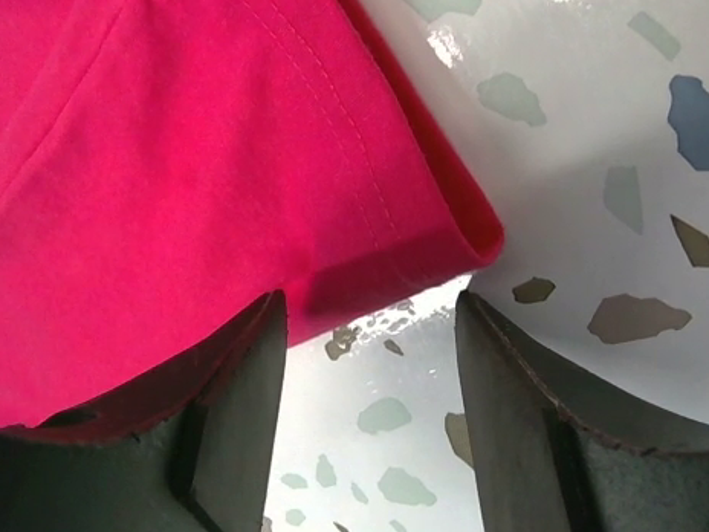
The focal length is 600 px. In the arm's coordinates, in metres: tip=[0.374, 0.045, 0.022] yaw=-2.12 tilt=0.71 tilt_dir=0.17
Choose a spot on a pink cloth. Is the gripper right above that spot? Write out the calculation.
Pink cloth: pixel (152, 123)
Going straight down, the gripper lands at: (384, 296)
Offset right in the image ≈ -0.075 m
Offset up in the image ≈ 0.038 m
Image right, in the arm's axes = (cos(yaw), sin(yaw)) = (cos(-2.12), sin(-2.12)) = (-0.522, -0.853)
Image up, in the arm's axes = (-sin(yaw), cos(yaw)) = (0.853, -0.522)
Move = offset right × image right + offset up × image up = -0.075 × (-0.522, -0.853) + 0.038 × (0.853, -0.522) = (0.072, 0.044) m
New position = tip + move = (0.374, 0.045) + (0.072, 0.044) = (0.446, 0.089) m
Distance to move = √(0.072² + 0.044²) = 0.084 m
Lined up (within 0.02 m)? 0.084 ≥ 0.02, so no
